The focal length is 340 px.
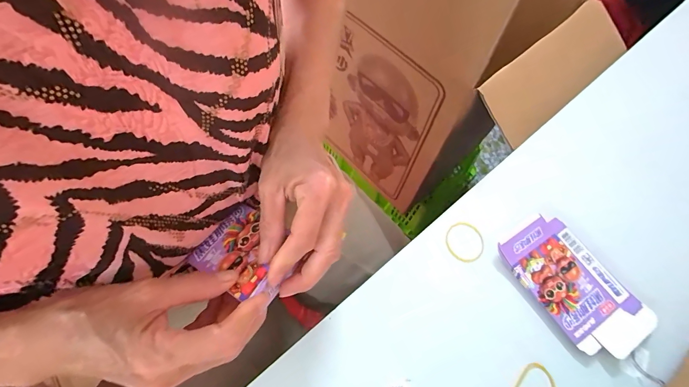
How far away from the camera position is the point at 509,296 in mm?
349

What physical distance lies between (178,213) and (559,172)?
3.124 feet

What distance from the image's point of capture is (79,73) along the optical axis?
159 mm

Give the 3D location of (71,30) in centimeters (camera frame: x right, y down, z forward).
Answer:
(-12.0, -7.1, 14.9)

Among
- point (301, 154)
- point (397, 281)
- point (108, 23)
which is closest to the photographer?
point (108, 23)

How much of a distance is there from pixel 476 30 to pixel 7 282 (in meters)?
0.48

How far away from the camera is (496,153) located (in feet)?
3.92

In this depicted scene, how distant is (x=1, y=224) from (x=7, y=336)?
0.270ft

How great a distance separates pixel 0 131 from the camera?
0.492ft

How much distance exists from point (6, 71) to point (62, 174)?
0.05m

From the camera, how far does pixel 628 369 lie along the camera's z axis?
0.32m

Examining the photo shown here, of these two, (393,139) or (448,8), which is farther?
(393,139)

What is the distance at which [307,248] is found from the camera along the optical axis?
24.2cm

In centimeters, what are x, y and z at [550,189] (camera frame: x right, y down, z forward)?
(55.8, -1.2, 91.9)

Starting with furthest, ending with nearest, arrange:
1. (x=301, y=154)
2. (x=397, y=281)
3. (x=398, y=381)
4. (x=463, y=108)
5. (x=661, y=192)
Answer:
(x=661, y=192)
(x=463, y=108)
(x=397, y=281)
(x=398, y=381)
(x=301, y=154)

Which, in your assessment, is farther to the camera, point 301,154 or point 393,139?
point 393,139

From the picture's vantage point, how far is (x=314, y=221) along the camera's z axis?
237 mm

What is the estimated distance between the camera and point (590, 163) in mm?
823

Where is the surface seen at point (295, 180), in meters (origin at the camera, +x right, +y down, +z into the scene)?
(-0.035, -0.009, 0.243)

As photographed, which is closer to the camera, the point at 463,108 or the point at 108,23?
the point at 108,23

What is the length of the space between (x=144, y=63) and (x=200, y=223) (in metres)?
0.13

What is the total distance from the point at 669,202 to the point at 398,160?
51.4cm

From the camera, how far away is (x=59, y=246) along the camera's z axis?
18.7 cm
